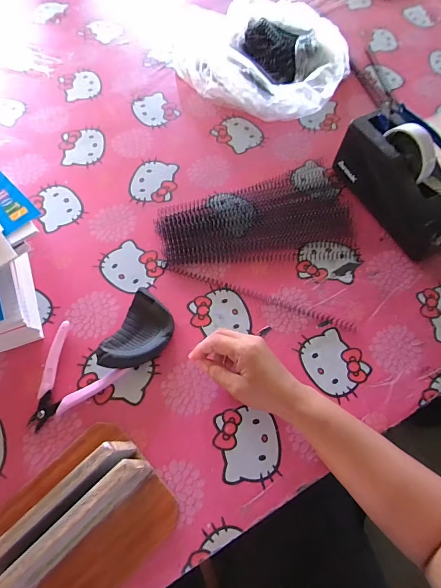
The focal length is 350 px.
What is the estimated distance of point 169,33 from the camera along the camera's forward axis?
0.692 meters

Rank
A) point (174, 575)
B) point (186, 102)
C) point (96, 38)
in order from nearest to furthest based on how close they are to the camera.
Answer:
point (174, 575) < point (186, 102) < point (96, 38)

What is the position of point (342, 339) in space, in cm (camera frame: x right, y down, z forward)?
(15.7, 5.9, 45.4)

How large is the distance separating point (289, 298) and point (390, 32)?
66.7cm

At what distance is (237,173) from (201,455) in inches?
16.24

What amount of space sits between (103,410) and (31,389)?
3.61 inches

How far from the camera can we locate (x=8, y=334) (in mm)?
408

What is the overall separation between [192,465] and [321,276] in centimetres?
29.2

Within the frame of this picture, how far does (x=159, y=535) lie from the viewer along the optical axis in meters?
0.362

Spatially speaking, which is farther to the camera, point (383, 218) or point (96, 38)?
point (96, 38)

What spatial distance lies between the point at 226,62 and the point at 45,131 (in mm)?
330

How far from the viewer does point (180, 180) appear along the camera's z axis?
55.4cm

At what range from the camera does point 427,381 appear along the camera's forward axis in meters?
0.434

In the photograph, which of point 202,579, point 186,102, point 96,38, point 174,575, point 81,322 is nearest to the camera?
point 174,575

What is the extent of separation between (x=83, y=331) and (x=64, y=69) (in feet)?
1.711

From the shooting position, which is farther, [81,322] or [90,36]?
[90,36]

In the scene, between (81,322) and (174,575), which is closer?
(174,575)

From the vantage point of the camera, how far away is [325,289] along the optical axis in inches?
19.04

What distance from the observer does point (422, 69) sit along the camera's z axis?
2.237 feet

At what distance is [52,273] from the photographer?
0.479 metres

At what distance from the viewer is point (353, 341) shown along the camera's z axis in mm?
451

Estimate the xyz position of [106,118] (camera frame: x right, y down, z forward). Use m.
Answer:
(-0.196, -0.302, 0.607)

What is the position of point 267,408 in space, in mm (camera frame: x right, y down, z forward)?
(49, 119, 365)
